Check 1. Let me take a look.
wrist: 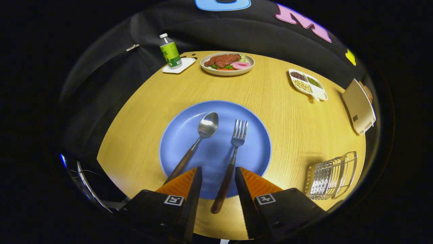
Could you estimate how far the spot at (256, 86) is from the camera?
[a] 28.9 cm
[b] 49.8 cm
a
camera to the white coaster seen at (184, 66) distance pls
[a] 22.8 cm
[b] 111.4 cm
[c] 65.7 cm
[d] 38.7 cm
d
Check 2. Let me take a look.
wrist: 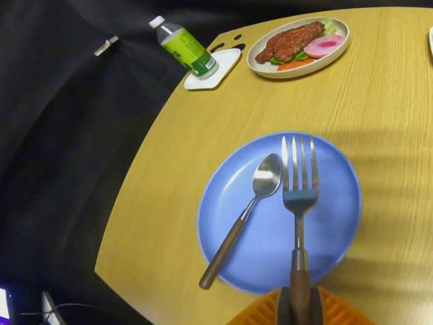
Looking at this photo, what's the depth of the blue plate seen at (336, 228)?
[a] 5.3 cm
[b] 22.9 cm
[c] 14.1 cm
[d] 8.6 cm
b
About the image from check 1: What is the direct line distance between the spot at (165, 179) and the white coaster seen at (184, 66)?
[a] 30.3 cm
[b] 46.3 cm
b
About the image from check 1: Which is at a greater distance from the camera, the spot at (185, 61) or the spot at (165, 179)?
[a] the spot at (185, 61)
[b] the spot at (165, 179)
a
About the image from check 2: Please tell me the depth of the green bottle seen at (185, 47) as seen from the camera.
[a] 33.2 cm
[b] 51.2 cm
b
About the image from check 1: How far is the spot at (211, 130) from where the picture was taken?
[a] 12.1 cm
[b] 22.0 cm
b
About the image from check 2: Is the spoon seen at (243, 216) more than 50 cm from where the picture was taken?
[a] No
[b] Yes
a
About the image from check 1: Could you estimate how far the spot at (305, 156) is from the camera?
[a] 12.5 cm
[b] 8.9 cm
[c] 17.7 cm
c
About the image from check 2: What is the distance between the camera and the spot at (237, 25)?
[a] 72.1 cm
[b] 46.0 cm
a
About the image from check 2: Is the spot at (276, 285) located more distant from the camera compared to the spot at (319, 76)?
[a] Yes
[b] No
b
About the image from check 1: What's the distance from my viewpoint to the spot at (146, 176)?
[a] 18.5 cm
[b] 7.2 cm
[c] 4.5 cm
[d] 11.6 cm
a
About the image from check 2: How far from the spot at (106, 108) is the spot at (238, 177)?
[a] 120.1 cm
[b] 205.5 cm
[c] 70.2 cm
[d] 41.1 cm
c
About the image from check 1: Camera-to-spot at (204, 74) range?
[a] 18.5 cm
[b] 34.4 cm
b
